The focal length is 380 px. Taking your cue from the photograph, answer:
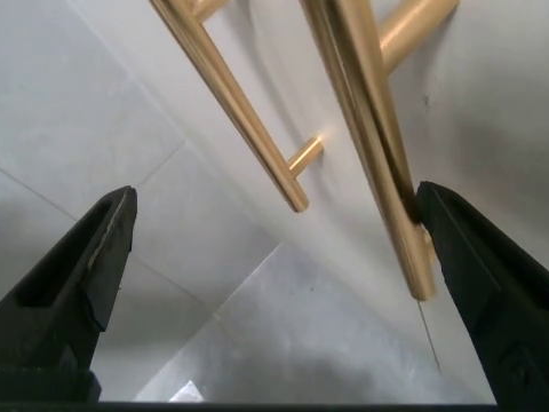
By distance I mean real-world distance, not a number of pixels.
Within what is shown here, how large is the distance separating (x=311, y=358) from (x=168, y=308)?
314 mm

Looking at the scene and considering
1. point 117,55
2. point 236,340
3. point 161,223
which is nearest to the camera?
point 117,55

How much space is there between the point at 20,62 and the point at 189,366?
0.74 metres

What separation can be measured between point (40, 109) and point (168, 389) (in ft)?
2.43

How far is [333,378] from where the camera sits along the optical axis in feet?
2.37

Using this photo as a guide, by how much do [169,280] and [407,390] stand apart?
47.0cm

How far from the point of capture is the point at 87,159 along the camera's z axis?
1.617 ft

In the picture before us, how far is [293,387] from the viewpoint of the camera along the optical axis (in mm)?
752

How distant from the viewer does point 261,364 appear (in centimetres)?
81.3

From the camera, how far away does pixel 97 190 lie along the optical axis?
20.59 inches

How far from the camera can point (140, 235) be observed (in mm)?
607

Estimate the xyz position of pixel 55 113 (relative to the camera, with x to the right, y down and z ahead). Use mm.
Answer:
(-272, -115, 443)

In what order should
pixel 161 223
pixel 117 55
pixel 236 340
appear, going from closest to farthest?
pixel 117 55, pixel 161 223, pixel 236 340

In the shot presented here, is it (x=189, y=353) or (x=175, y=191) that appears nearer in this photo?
(x=175, y=191)

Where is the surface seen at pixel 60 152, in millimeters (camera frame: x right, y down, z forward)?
(-281, -70, 468)

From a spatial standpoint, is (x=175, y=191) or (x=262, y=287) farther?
(x=262, y=287)

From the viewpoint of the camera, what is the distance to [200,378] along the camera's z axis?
86.1cm

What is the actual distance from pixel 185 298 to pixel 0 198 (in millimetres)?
422

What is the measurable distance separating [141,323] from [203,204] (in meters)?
0.32

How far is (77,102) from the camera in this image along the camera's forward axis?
1.481ft

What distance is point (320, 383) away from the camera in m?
0.73

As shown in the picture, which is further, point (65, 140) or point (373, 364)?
point (373, 364)

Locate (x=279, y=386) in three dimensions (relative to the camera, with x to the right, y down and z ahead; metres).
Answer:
(0.010, 0.372, 0.767)
